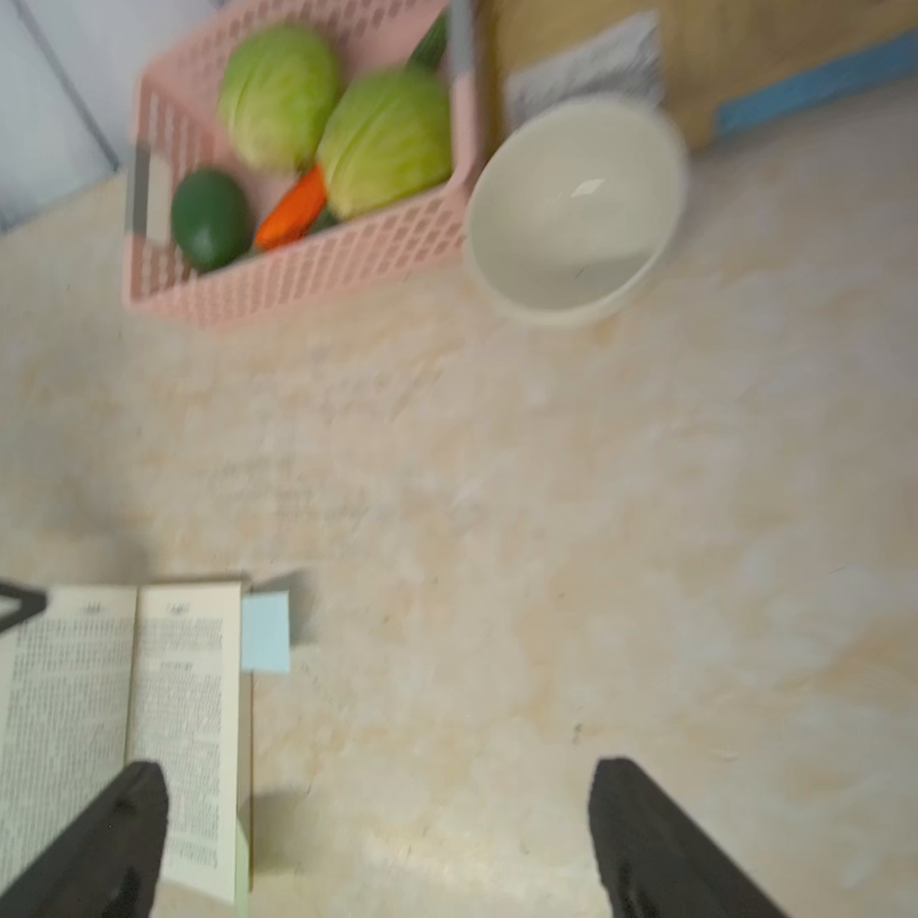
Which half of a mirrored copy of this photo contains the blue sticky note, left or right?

right

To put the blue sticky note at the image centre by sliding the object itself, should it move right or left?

right

